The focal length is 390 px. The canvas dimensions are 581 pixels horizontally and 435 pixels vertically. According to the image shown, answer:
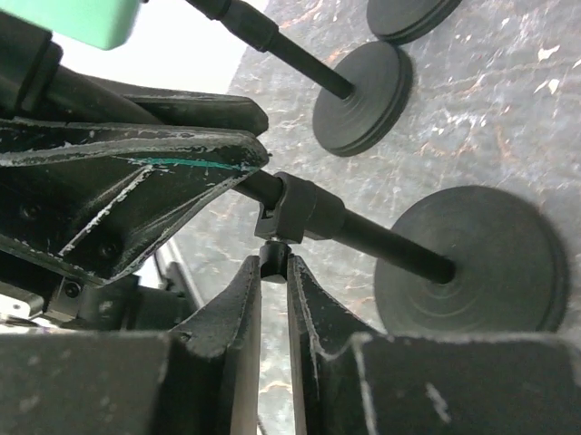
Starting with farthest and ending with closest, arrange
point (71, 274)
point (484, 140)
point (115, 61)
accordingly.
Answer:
point (115, 61) → point (484, 140) → point (71, 274)

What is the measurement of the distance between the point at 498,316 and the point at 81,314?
408 millimetres

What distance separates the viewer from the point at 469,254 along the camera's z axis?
22.5cm

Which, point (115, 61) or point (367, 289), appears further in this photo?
point (115, 61)

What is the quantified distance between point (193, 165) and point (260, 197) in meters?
0.03

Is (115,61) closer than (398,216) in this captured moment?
No

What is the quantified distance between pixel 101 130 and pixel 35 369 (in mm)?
100

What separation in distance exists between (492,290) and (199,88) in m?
0.63

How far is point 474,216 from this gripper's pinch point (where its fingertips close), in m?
0.14

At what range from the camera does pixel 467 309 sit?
21.8 centimetres

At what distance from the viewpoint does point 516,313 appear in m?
0.20

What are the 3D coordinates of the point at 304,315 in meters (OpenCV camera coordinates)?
(0.003, 0.022, 0.089)

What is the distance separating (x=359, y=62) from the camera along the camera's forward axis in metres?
0.36

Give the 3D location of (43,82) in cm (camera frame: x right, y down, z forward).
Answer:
(-6.9, -3.7, 10.6)

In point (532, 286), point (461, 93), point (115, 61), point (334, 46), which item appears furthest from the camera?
point (115, 61)

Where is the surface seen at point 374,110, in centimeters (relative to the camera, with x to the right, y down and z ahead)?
(6.9, -8.9, 32.7)

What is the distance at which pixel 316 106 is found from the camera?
39.7 cm

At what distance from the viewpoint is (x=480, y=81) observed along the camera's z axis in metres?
0.28

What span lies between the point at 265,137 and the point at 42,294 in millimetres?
388

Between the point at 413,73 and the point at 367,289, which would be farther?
the point at 413,73

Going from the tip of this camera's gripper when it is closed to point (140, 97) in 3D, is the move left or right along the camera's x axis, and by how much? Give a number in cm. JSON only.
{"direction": "left", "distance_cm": 4.4}

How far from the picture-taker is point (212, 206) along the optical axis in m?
0.56

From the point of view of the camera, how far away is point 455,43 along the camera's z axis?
30.2 cm

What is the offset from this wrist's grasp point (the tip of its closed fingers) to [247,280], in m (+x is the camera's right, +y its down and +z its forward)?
(-0.007, 0.001, -0.036)

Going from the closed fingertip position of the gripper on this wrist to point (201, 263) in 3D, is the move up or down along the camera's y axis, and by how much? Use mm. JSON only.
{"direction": "down", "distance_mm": 46}

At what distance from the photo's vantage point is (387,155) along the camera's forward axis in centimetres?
32.3

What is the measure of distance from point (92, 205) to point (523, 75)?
0.854 ft
